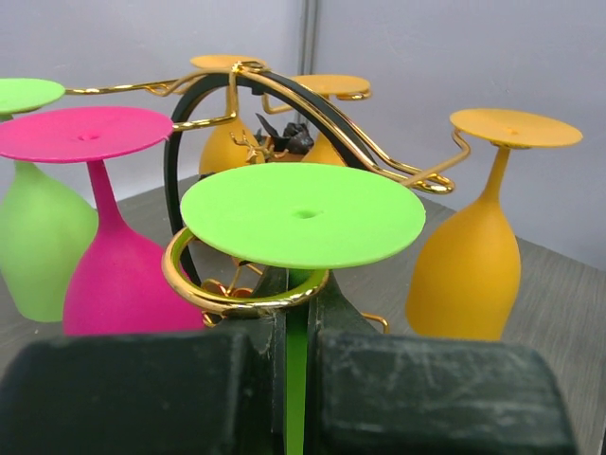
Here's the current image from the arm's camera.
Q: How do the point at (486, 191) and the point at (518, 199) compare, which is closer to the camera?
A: The point at (486, 191)
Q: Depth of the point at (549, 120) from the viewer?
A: 23.7cm
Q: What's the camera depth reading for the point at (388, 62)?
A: 74.5cm
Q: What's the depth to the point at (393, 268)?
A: 53.5cm
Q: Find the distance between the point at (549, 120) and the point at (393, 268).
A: 32.5cm
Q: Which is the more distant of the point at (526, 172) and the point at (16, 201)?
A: The point at (526, 172)
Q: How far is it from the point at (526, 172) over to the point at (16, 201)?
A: 71.9cm
